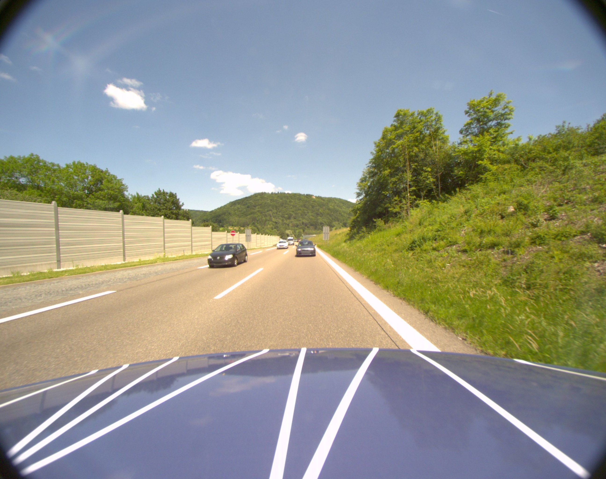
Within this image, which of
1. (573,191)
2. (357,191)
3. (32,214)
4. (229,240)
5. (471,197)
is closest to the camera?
(573,191)

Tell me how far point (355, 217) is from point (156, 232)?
35.6m

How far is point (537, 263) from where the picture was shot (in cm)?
579

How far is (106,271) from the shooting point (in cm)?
1191

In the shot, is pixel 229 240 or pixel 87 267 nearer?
pixel 87 267

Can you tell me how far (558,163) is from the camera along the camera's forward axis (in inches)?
514

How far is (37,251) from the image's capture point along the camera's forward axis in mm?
12255

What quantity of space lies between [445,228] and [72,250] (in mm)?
23817

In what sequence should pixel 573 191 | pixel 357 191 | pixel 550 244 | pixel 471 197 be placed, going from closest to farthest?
pixel 550 244 → pixel 573 191 → pixel 471 197 → pixel 357 191

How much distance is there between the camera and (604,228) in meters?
6.12

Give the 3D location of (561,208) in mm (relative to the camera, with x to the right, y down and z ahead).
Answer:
(11451, -1506, 9473)

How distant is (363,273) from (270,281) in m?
3.82

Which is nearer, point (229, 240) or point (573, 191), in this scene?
point (573, 191)

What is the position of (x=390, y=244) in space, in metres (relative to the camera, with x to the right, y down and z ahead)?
(6.88, 0.20, 16.93)

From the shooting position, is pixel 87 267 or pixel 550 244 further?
pixel 87 267

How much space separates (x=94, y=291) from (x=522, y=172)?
29.1 m

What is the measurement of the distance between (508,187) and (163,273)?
23.6m

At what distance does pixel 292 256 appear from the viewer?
770 inches

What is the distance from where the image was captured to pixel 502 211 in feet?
37.7

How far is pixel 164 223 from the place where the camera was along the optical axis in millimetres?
21072

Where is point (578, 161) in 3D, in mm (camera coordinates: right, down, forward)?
(17161, -5038, 13303)

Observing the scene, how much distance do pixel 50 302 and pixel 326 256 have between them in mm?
15805

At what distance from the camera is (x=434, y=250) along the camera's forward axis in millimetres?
11323
